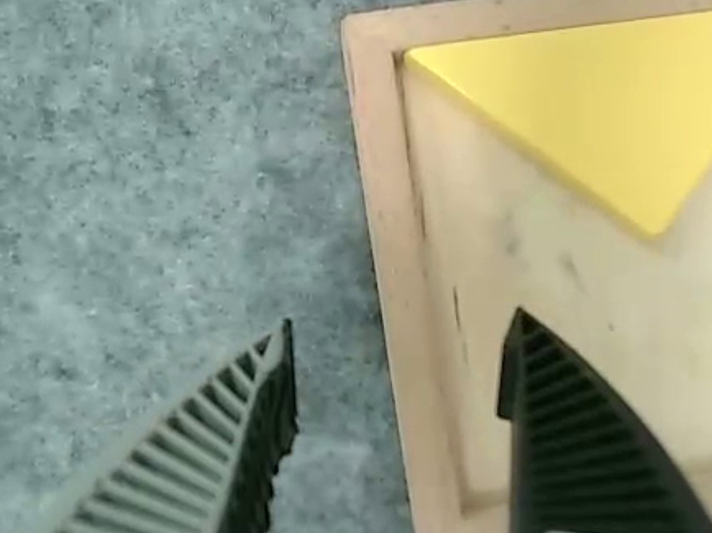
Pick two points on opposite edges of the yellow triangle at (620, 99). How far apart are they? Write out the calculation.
Actual span ≈ 4.6 cm
Edges: (611, 24), (636, 228)
Span in pixels = √((636 − 611)² + (228 − 24)²) = 206 px
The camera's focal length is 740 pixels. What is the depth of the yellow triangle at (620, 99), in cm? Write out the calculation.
Depth = focal length × actual span ÷ span in pixels = 740 × 4.6 ÷ 206 = 16.5 cm
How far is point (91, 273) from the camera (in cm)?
16.5
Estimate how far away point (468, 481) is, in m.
0.162
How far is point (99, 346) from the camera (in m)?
0.164
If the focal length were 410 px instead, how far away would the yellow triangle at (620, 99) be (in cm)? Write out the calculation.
Depth = focal length × actual span ÷ span in pixels = 410 × 4.6 ÷ 206 = 9.2 cm
